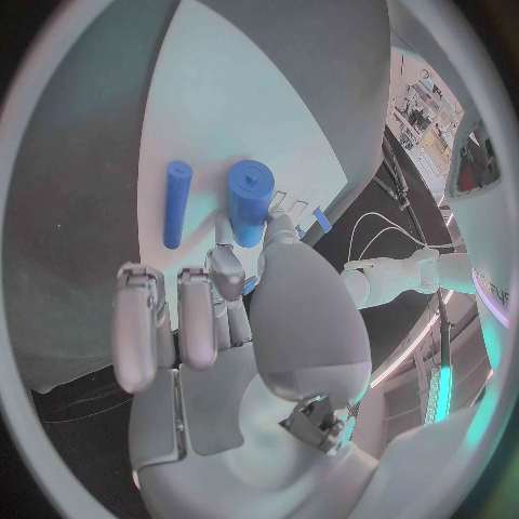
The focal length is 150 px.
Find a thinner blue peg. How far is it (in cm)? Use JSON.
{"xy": [177, 201], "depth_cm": 7.3}
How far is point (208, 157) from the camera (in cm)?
8.1
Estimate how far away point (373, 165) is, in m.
0.373
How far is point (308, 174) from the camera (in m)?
0.167
